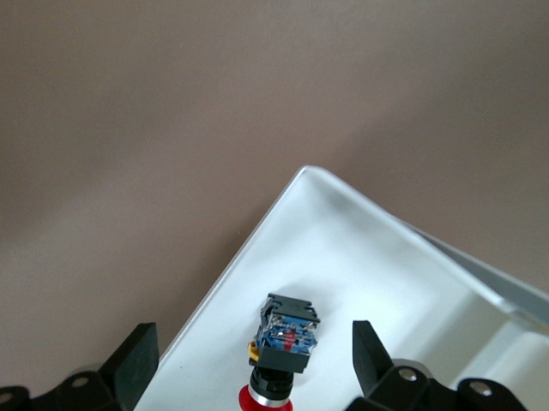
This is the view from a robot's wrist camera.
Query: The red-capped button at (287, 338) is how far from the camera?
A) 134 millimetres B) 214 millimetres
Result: B)
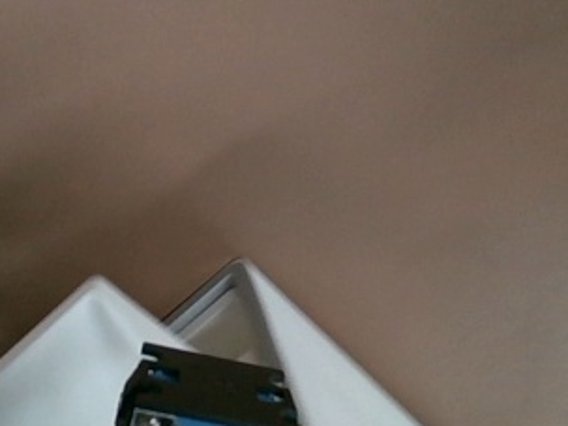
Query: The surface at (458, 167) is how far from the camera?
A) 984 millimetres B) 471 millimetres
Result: B)
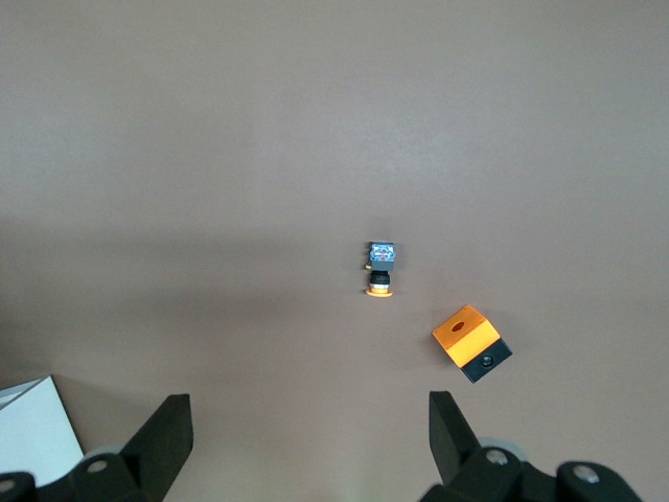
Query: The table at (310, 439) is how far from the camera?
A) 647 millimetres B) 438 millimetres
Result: A)
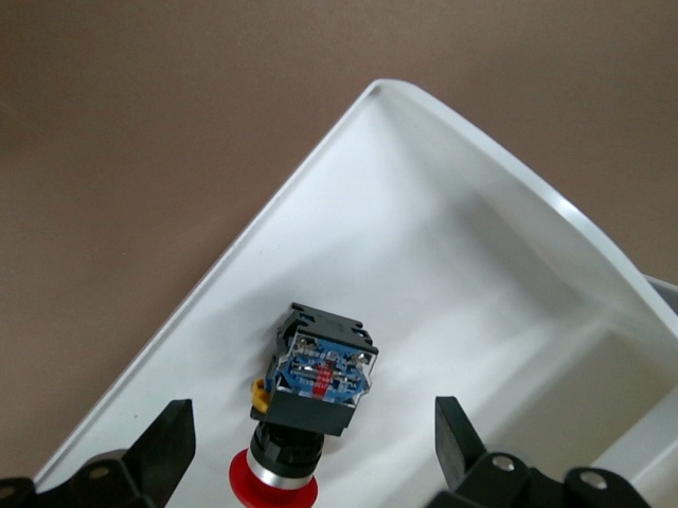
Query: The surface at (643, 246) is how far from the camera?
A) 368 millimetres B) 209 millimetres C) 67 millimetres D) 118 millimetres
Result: A)
